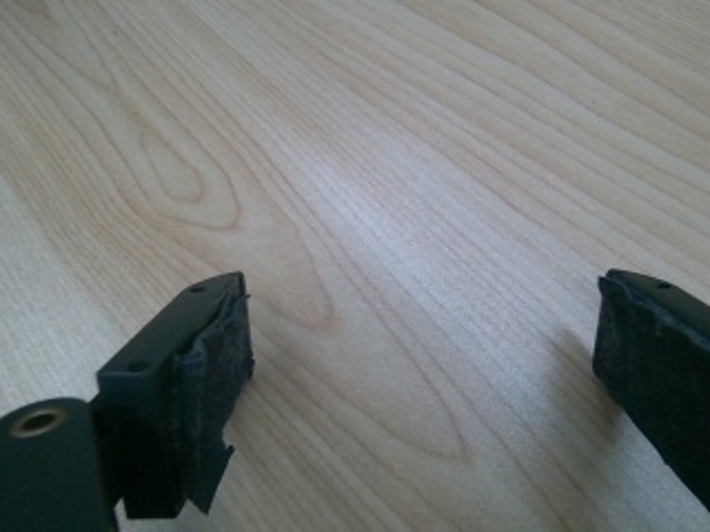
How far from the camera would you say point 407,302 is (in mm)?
112

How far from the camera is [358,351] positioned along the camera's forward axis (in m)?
0.11

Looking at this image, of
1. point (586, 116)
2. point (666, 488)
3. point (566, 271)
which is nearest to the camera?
point (666, 488)

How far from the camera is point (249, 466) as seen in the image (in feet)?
0.32

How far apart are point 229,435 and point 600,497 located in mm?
75

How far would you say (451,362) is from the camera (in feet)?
0.34

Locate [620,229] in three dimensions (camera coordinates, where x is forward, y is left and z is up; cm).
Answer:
(11.9, -6.8, 0.9)

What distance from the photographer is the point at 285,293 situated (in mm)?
115

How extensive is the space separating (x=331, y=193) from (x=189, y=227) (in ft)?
0.12

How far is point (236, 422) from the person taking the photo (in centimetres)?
10.2

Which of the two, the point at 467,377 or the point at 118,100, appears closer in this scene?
the point at 467,377

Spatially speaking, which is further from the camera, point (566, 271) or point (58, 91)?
point (58, 91)

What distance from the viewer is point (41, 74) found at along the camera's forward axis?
0.513 ft

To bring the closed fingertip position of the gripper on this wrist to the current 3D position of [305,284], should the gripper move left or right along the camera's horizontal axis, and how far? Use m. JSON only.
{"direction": "left", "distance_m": 0.027}

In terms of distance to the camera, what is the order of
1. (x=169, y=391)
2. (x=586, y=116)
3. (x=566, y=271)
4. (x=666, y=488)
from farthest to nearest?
(x=586, y=116) → (x=566, y=271) → (x=666, y=488) → (x=169, y=391)

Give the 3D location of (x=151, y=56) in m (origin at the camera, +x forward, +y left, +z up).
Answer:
(0.158, 0.065, 0.068)

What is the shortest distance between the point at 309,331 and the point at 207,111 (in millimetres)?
77

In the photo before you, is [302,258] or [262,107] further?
[262,107]

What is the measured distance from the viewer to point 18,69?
15.8 centimetres

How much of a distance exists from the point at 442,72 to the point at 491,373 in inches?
3.78

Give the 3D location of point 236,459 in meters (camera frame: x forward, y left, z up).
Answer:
(0.098, 0.024, -0.039)

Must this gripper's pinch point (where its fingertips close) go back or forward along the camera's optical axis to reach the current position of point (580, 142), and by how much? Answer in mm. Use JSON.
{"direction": "forward", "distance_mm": 22}

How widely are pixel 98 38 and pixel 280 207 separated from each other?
96mm

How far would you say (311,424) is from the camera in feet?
0.33

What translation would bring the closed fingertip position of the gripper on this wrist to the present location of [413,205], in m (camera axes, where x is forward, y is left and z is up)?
(0.014, 0.000, 0.022)

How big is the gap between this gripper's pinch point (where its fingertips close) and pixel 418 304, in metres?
0.003
